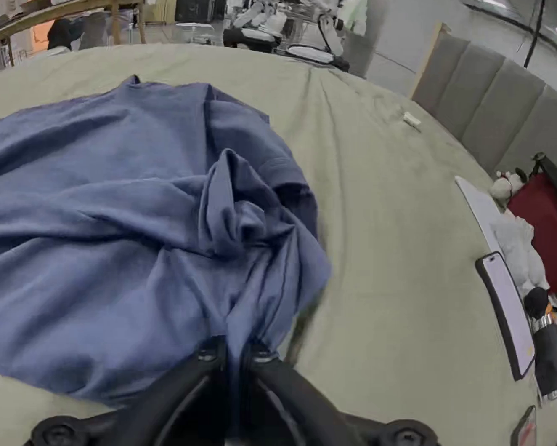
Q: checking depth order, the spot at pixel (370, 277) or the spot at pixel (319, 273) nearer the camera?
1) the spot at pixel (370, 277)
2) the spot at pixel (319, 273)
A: 2)
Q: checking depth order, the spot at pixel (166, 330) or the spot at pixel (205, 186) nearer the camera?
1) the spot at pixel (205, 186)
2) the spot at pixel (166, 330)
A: 2)
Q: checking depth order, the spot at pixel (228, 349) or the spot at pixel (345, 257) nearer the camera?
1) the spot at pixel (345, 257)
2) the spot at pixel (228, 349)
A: 2)
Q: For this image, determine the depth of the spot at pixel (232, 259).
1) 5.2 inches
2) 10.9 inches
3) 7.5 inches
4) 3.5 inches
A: 1)
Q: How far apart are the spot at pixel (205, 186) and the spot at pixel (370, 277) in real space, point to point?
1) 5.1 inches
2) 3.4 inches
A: 1)
